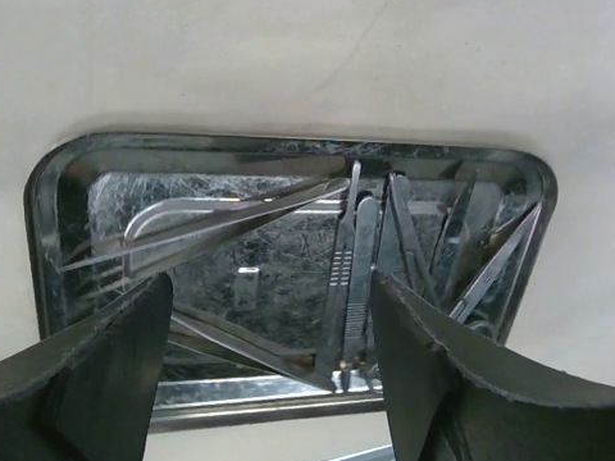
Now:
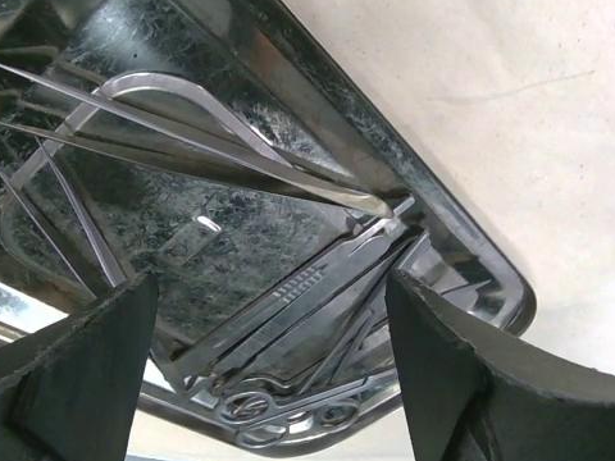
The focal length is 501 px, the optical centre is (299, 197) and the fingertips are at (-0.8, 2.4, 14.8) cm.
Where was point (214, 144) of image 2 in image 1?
[205, 225]
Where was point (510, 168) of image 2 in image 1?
[411, 89]
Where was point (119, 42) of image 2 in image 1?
[113, 211]
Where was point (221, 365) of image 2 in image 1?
[346, 355]
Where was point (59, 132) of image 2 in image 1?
[125, 278]
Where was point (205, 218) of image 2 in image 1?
[242, 268]
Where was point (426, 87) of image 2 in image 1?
[295, 95]
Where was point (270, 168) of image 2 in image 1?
[250, 212]
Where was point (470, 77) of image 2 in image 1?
[317, 66]
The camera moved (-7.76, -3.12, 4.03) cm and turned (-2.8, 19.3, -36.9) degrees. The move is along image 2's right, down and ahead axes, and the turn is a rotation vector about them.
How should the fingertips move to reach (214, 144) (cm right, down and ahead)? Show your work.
Match in image 1: (205, 225)
Lens distortion: small
Corrected for the turn = (205, 225) rotated by (2.8, -19.3, 36.9) degrees = (34, 76)
Parallax in x = 34 - 214 = -180 px
Pixels from centre = 34 - 299 = -265 px
Depth = (focal length × move right - pixels from centre × move ahead) / parallax = (501 × (-7.76) - (-265) × 4.03) / (-180) = (-3887.76 - (-1067.95)) / (-180) = -2819.81 / (-180) = 15.7 cm
Right of the camera = (x - centre x) × depth / focal length = (214 - 299) × 15.7 / 501 = -2.7 cm
Down from the camera = (y - centre y) × depth / focal length = (144 - 197) × 15.7 / 501 = -1.7 cm
From the fingertips = (right, down, depth) - fingertips = (-2.7, -1.7, 15.7) - (-0.8, 2.4, 14.8) = (-1.9, -4.1, 0.9) cm
Would closing now pinch that exact spot? no
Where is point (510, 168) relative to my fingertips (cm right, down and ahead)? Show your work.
Match in image 1: (411, 89)
Lens distortion: small
Corrected for the turn = (411, 89) rotated by (2.8, -19.3, 36.9) degrees = (300, 104)
Parallax in x = 300 - 510 = -210 px
Pixels from centre = 300 - 299 = 1 px
Depth = (focal length × move right - pixels from centre × move ahead) / parallax = (501 × (-7.76) - 1 × 4.03) / (-210) = (-3887.76 - 4.03) / (-210) = -3891.79 / (-210) = 18.5 cm
Right of the camera = (x - centre x) × depth / focal length = (510 - 299) × 18.5 / 501 = 7.8 cm
Down from the camera = (y - centre y) × depth / focal length = (168 - 197) × 18.5 / 501 = -1.1 cm
From the fingertips = (right, down, depth) - fingertips = (7.8, -1.1, 18.5) - (-0.8, 2.4, 14.8) = (8.6, -3.5, 3.7) cm
Would closing now pinch that exact spot? no
